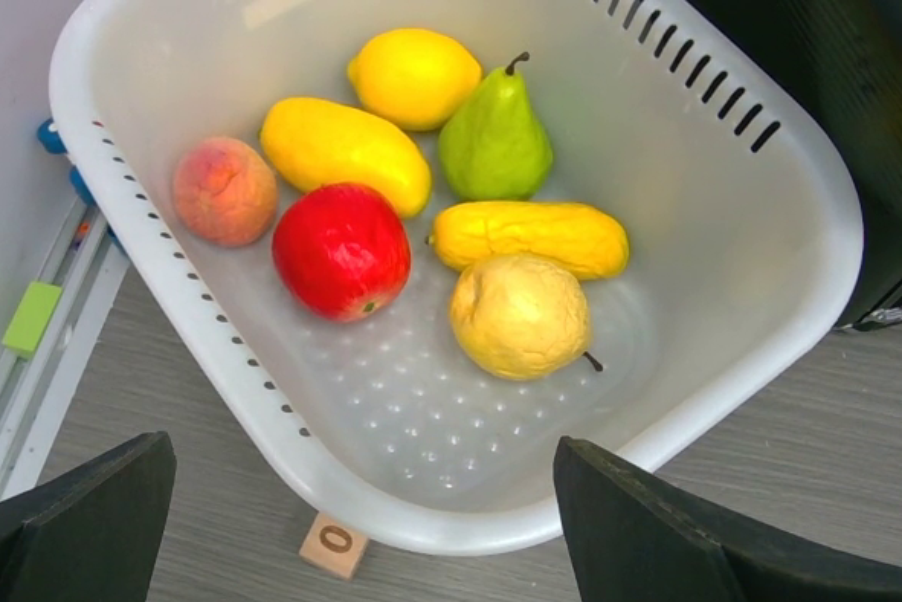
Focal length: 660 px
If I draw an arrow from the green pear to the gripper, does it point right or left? left
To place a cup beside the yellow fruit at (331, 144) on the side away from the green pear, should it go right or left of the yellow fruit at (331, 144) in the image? left
